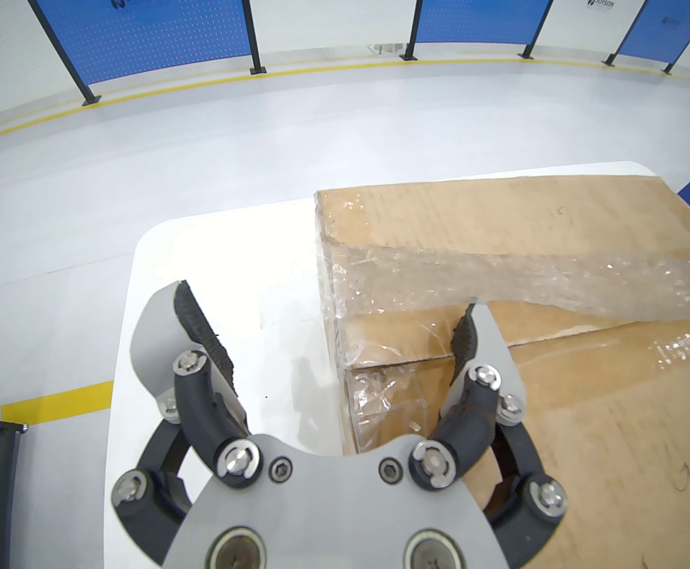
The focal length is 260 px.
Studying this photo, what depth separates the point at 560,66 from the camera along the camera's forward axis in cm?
256.8

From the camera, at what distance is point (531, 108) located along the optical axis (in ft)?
6.482

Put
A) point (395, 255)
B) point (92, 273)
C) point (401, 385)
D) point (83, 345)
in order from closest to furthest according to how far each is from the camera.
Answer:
point (401, 385)
point (395, 255)
point (83, 345)
point (92, 273)

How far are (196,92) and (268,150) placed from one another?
1.088 m

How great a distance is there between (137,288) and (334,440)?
0.290 m

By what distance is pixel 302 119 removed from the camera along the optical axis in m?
1.768

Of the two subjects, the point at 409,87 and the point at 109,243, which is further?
the point at 409,87

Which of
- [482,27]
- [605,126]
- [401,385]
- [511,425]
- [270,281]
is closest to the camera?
[511,425]

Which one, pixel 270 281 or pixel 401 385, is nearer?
pixel 401 385

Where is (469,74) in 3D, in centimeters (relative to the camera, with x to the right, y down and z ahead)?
(124.3, -199.2, 225.1)

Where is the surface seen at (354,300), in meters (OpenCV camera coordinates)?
(0.009, 0.005, 0.125)

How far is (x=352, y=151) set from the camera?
62.33 inches

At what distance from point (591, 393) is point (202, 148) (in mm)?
1981

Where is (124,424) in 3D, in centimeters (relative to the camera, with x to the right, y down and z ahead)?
(-20.1, 12.8, 23.4)

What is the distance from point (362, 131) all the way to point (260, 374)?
185.9 cm

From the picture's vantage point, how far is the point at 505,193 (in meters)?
0.175

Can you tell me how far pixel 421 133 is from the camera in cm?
171.3

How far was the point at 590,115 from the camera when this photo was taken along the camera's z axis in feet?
6.568

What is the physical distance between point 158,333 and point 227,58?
293.7cm

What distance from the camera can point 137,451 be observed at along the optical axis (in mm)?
223

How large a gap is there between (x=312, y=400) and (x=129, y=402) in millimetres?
181

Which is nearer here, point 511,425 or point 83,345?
point 511,425

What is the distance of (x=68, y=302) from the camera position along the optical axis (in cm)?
103.6
